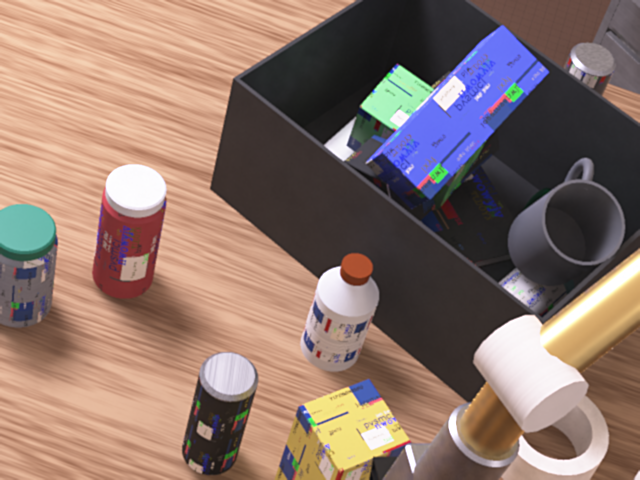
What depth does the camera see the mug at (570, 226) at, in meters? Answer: 1.62 meters
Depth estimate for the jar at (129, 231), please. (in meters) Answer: 1.50 meters
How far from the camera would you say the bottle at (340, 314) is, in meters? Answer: 1.51 meters
